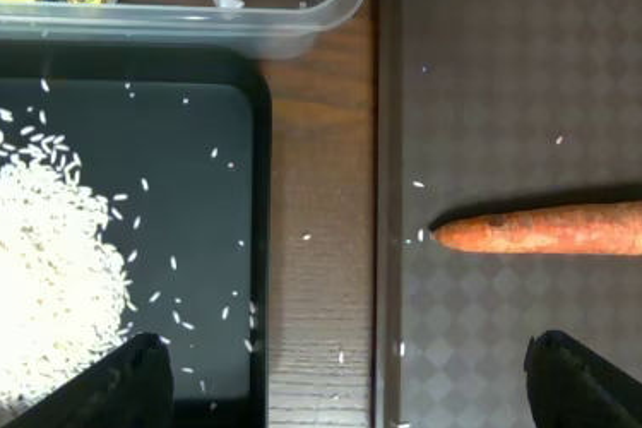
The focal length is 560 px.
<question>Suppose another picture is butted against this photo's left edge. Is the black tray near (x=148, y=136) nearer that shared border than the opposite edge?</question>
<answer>yes</answer>
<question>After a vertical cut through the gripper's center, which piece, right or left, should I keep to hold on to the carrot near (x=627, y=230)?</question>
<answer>right</answer>
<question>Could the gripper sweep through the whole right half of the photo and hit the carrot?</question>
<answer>yes</answer>
